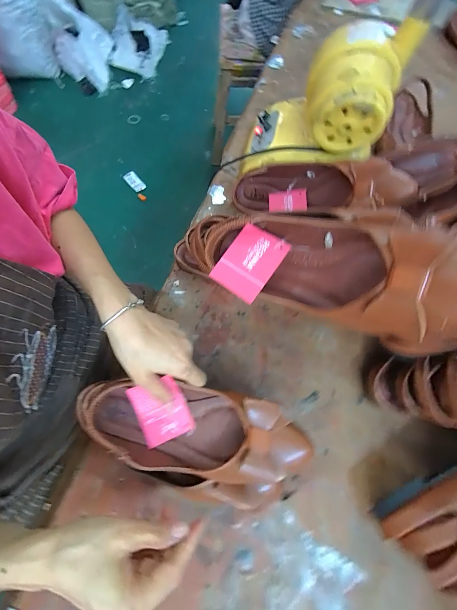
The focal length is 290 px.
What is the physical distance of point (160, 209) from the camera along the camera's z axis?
4.194 feet

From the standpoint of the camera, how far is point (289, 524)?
0.394 meters

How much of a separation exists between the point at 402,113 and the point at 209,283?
0.544 metres

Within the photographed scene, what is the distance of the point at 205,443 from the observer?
1.190 ft

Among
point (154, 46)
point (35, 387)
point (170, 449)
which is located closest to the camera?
point (35, 387)

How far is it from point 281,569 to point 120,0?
2.744 metres

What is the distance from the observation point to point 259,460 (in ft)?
1.071

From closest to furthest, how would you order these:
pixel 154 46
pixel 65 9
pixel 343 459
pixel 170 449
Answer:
pixel 170 449 → pixel 343 459 → pixel 65 9 → pixel 154 46

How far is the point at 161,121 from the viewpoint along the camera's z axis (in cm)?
160.9

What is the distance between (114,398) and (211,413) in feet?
0.394

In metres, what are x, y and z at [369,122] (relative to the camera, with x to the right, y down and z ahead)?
(0.189, -0.255, 0.383)

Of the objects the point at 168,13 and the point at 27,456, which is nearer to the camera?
the point at 27,456

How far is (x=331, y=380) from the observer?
1.463 ft

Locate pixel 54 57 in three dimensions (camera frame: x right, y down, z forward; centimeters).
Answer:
(-109.7, -155.9, 143.3)

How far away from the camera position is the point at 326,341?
0.454 m

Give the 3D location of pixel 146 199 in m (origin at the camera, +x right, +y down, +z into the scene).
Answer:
(-0.407, -0.526, 1.292)

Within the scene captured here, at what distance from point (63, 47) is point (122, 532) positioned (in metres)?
2.245

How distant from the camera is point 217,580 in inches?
14.62

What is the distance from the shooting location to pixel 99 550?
0.856 ft

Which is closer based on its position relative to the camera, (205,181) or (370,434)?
(370,434)

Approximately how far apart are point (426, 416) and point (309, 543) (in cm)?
19.6

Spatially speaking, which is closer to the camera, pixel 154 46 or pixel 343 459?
pixel 343 459

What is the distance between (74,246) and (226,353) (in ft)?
0.832
